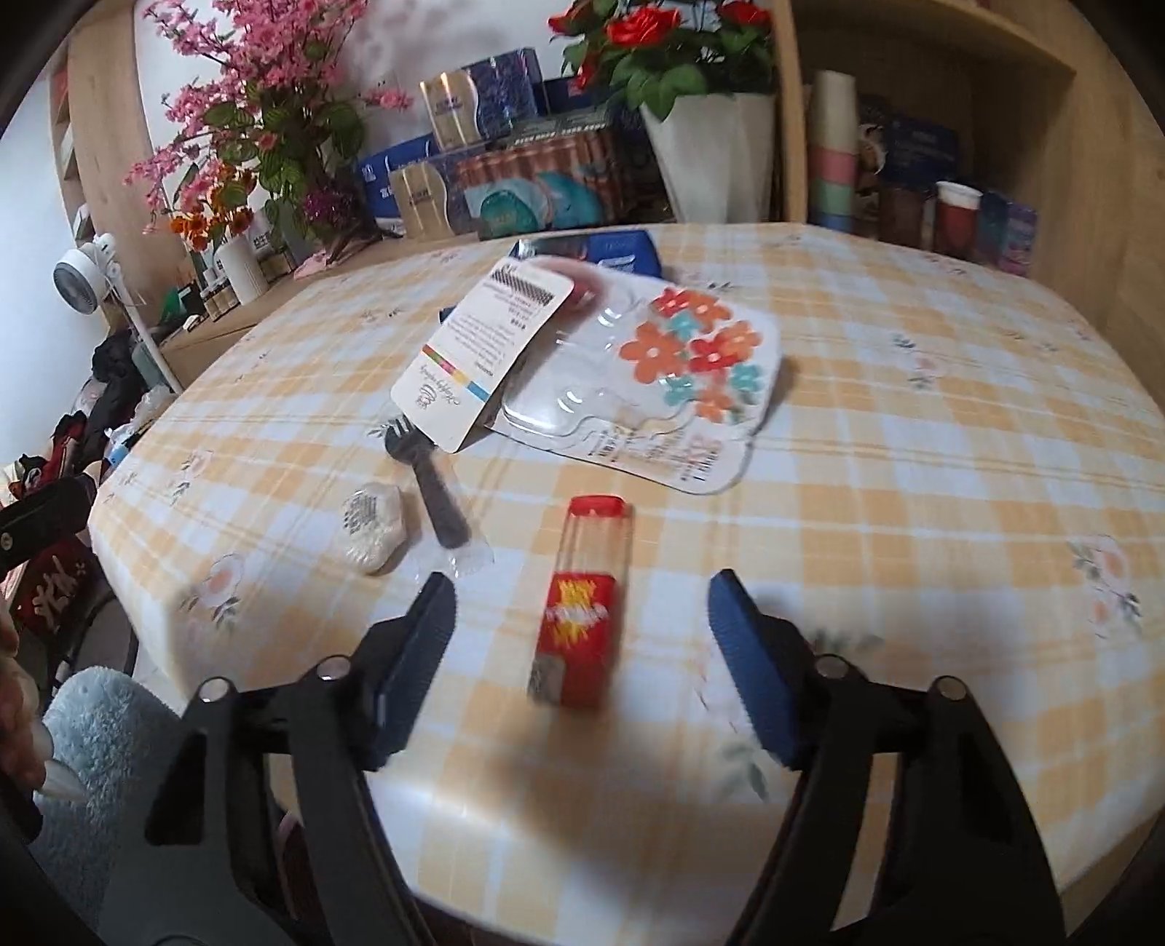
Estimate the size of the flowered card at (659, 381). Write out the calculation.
Physical size ~ 12.2 cm
Opposite edges: (531, 344), (765, 413)
Apparent size = sqrt((765 - 531)**2 + (413 - 344)**2) = 244 px
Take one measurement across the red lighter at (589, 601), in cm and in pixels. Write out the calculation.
Physical size ~ 2.4 cm
Opposite edges: (548, 593), (618, 607)
Apparent size = sqrt((618 - 548)**2 + (607 - 593)**2) = 71 px
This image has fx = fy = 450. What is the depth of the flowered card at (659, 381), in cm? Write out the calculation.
Depth = focal length * physical size / apparent size = 450 * 12.2 / 244 = 22.5 cm
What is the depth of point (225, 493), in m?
0.243
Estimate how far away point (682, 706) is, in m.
0.122
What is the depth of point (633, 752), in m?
0.114
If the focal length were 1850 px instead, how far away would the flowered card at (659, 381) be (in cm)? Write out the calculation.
Depth = focal length * physical size / apparent size = 1850 * 12.2 / 244 = 92.5 cm
